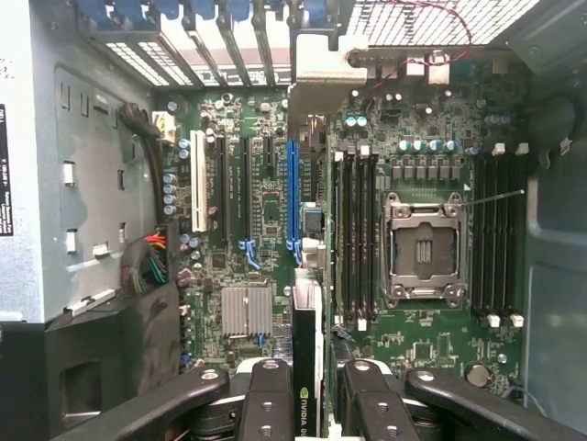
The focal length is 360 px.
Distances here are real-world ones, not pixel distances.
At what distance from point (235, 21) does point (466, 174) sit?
22.9 cm

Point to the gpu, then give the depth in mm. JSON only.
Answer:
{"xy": [308, 322], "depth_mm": 130}

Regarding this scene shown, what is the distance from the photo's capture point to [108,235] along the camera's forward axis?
24.4cm

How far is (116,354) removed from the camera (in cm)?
21.2

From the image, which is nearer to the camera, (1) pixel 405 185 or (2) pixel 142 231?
(2) pixel 142 231

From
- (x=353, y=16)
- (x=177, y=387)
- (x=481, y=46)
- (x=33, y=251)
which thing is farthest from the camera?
(x=481, y=46)

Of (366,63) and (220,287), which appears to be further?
(220,287)

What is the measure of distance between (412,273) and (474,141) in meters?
0.128

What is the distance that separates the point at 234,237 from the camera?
0.322 metres

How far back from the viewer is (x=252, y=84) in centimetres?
30.7

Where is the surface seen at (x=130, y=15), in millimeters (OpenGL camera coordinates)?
(-91, 118, -201)

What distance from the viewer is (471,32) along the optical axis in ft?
0.840

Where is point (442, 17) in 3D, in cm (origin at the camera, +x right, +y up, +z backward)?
(9.8, 13.5, -23.3)

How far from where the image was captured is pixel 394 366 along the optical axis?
12.88 inches

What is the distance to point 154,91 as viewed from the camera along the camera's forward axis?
0.312 m

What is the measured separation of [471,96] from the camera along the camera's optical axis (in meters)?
0.313

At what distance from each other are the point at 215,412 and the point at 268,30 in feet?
0.660

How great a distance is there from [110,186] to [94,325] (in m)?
0.097
